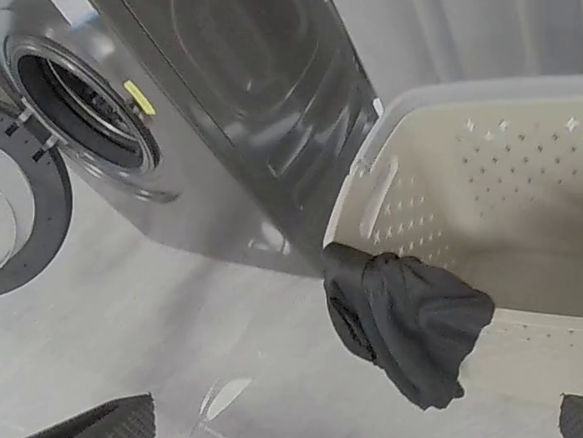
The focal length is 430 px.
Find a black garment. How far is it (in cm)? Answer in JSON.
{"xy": [403, 313], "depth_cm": 35.2}
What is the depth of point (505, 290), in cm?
67.4
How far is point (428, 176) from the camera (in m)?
0.589
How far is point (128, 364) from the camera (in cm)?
89.9
